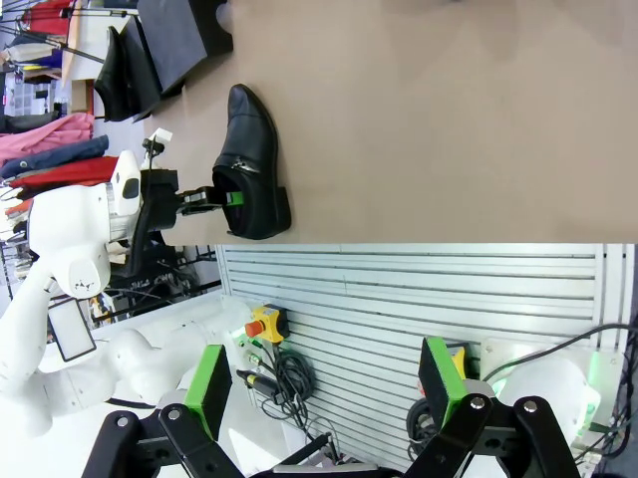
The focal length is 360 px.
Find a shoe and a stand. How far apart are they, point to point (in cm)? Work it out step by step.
Shoe: at (249, 164), depth ~ 54.4 cm
Stand: at (179, 39), depth ~ 59.4 cm
Gap across the image ~ 32.6 cm
Depth gap = 59.4 - 54.4 = 5.0 cm
Straight-line distance = sqrt(gap across the image**2 + depth gap**2) = sqrt(32.6**2 + 5.0**2) = 33.0 cm
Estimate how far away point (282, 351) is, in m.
0.95
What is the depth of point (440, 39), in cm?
34.8
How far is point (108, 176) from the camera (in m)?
1.80
